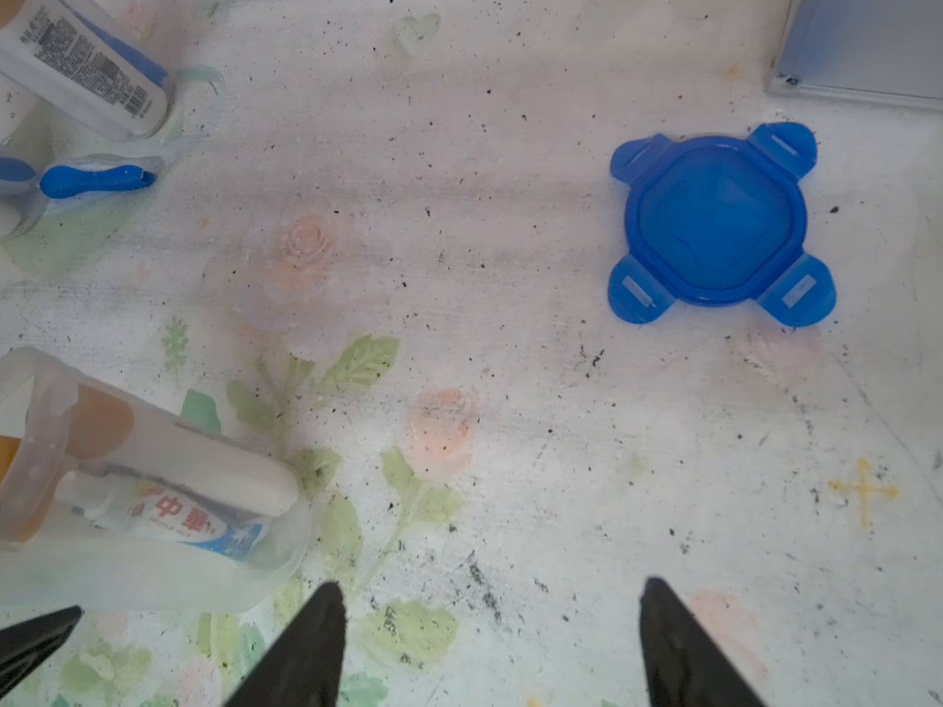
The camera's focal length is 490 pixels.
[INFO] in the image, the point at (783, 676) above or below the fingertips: Below.
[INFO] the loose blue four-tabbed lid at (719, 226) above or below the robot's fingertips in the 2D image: Above.
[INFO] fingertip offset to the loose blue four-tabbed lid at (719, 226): Right by 11.6cm, up by 1.5cm and forward by 18.4cm.
